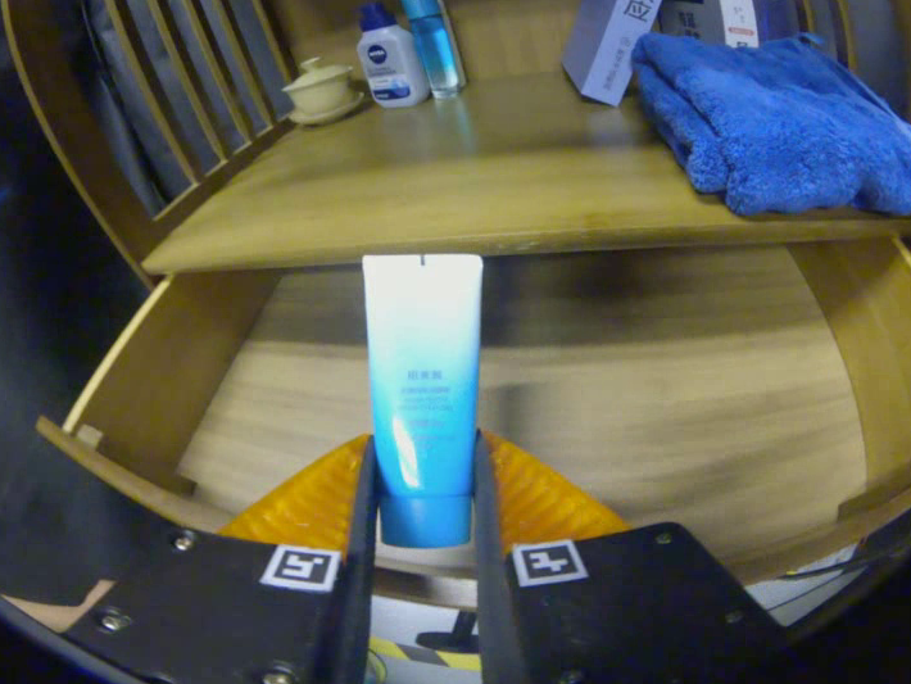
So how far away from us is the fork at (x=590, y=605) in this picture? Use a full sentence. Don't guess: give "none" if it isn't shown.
none

Find the open wooden drawer and give the pixel. Don't guess: give "none" if it isn't shown.
(x=648, y=408)

At which pixel can you see the blue-and-white tube, and how far away, in meters? Don't guess: give "none" if it isn't shown.
(x=422, y=370), 0.12 m

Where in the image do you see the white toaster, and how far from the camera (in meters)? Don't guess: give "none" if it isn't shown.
none

I'd like the distance from the camera to the lidded cup at (x=321, y=87). Use a full sentence. Don't guess: give "none" if it isn't shown.
Seen from the camera, the lidded cup at (x=321, y=87) lies at a depth of 0.38 m.

Can you see the wooden countertop?
Yes

